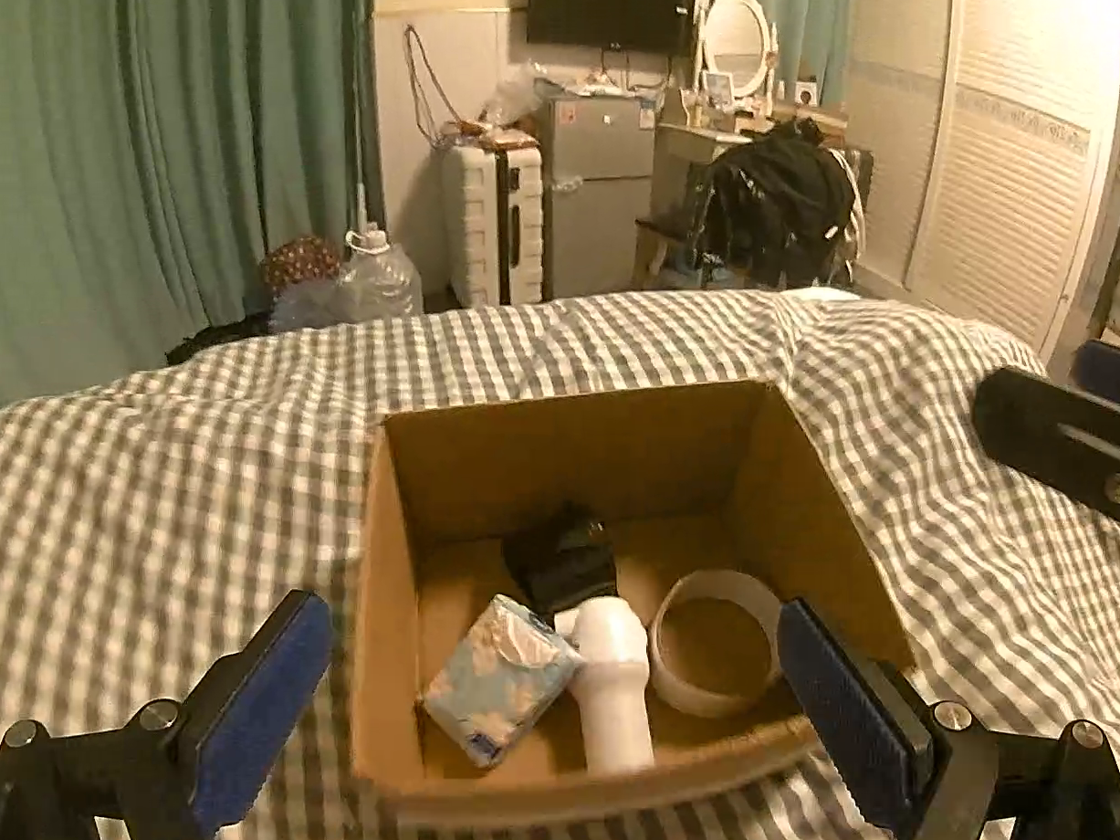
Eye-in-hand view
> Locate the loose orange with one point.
There isn't a loose orange in this view.
> Locate the white bottle and estimate the distance from the camera (mm).
<617, 686>, 254 millimetres
